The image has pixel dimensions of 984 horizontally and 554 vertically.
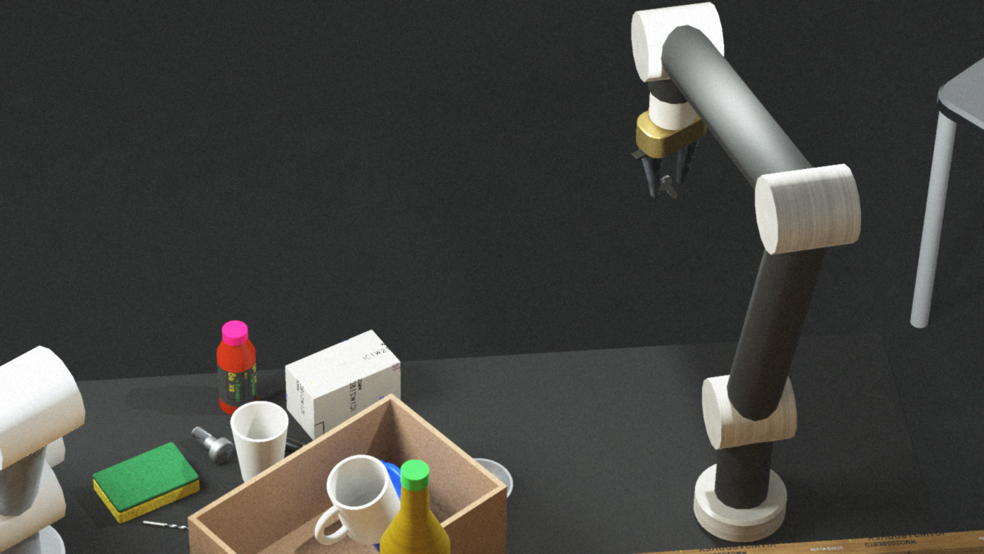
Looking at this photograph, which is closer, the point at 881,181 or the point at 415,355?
the point at 415,355

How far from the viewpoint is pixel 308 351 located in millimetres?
5044

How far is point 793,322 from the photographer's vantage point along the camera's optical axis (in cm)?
346.0

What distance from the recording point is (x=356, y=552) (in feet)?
12.243

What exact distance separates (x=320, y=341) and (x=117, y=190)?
49.7cm

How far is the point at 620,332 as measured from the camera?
508.6 centimetres

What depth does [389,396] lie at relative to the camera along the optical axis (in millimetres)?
3755

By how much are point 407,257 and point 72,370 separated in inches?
22.80

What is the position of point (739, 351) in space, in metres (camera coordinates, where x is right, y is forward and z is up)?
(0.272, 3.562, -0.082)

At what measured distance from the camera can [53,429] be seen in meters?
3.438

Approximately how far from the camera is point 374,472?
11.940 ft

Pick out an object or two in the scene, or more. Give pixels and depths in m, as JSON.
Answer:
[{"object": "mug", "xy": [359, 501], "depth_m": 3.674}, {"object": "box", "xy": [341, 382], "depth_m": 3.838}]

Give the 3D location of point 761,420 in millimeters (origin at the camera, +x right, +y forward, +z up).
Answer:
(303, 3642, -161)

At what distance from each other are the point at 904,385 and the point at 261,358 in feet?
3.276

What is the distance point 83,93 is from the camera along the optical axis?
5.506 metres

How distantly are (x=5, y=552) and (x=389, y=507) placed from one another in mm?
433

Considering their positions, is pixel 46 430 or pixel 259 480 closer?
pixel 46 430

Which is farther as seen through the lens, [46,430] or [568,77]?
[568,77]
